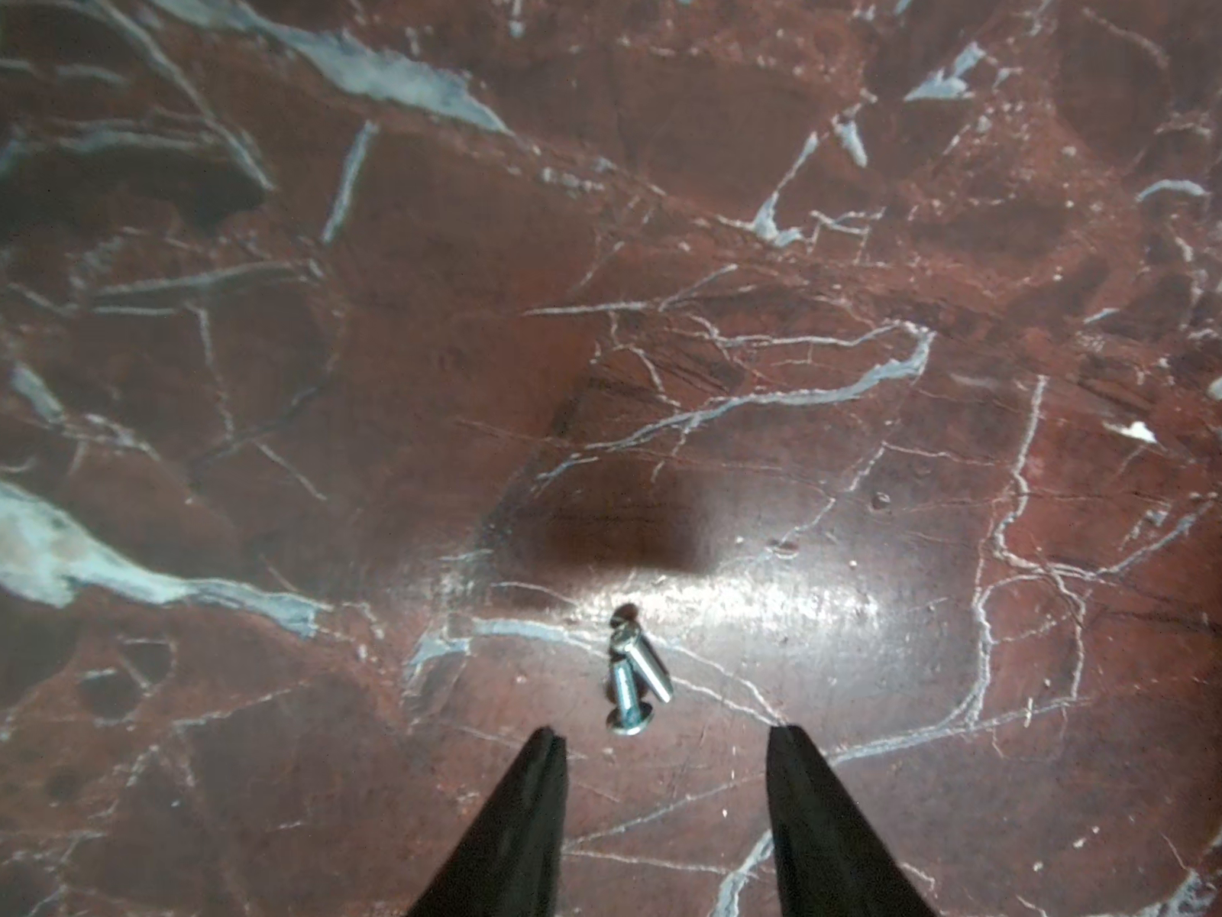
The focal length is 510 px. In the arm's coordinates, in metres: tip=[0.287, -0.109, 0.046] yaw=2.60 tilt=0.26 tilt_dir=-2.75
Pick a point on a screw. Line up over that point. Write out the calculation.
Screw: pixel (628, 717)
Where the gripper would land: (646, 643)
Gap right in the picture ≈ -0.005 m
Gap up in the picture ≈ -0.019 m
Picture right, in the arm's axes = (cos(yaw), sin(yaw)) = (cos(2.60), sin(2.60)) = (-0.857, 0.516)
Picture up, in the arm's axes = (-sin(yaw), cos(yaw)) = (-0.516, -0.857)
Move = gap right · picture right + gap up · picture up = -0.005 · (-0.857, 0.516) + (-0.019) · (-0.516, -0.857) = (0.014, 0.014) m
Target = tip + move = (0.287, -0.109) + (0.014, 0.014) = (0.301, -0.095) m
Length of the move = √(0.014² + 0.014²) = 0.01980 m
Lined up already (within 0.02 m)? 0.01980 < 0.02, so yes
